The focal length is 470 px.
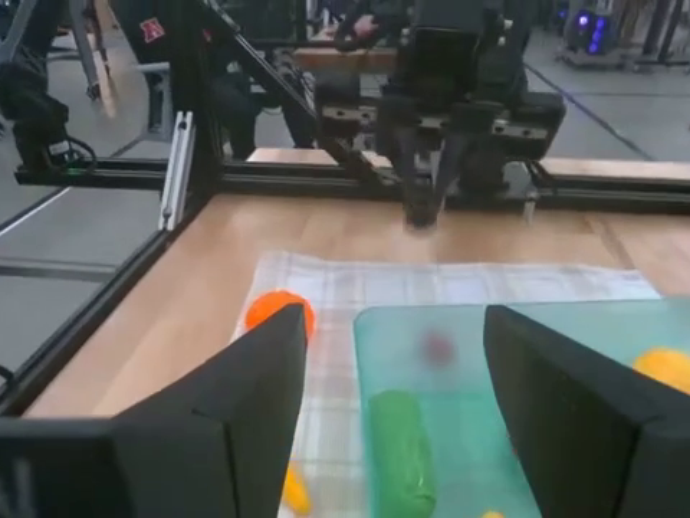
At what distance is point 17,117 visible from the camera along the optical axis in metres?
0.607

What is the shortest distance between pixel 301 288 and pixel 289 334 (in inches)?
13.41

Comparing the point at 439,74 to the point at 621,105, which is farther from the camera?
the point at 621,105

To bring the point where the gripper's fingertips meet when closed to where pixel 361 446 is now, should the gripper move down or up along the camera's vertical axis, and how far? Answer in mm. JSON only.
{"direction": "down", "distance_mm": 98}

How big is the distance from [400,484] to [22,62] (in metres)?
0.670

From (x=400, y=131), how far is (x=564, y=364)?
0.293 metres

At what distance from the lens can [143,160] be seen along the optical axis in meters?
0.678

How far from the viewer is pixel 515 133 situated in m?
0.358

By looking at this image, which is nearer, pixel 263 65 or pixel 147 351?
pixel 147 351

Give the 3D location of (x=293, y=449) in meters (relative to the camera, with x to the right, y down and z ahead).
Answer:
(-0.031, 0.118, 0.288)

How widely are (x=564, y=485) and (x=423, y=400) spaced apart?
0.831 ft

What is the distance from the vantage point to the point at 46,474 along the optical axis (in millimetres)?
35

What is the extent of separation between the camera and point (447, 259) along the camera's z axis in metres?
0.481

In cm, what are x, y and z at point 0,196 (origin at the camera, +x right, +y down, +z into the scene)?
(-204.2, -37.1, 273.1)

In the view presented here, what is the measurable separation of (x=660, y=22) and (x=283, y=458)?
6180 mm

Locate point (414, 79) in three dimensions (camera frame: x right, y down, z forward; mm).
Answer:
(52, -133, 346)

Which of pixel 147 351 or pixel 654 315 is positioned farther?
pixel 147 351

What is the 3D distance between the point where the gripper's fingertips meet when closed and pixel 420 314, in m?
0.200

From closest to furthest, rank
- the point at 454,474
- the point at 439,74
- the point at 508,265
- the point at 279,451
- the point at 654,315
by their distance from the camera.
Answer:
the point at 279,451 < the point at 454,474 < the point at 654,315 < the point at 439,74 < the point at 508,265

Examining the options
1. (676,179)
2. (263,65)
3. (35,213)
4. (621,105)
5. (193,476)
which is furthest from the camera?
(621,105)

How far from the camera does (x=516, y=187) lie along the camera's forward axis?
576 millimetres

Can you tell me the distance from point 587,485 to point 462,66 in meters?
0.319

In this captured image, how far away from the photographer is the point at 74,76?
4.666m

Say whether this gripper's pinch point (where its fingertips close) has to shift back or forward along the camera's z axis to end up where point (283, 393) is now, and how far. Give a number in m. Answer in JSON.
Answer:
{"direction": "back", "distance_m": 0.019}

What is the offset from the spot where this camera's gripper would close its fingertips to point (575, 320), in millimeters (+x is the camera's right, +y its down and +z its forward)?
(142, 22, 197)

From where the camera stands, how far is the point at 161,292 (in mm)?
436

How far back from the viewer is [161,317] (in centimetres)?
40.6
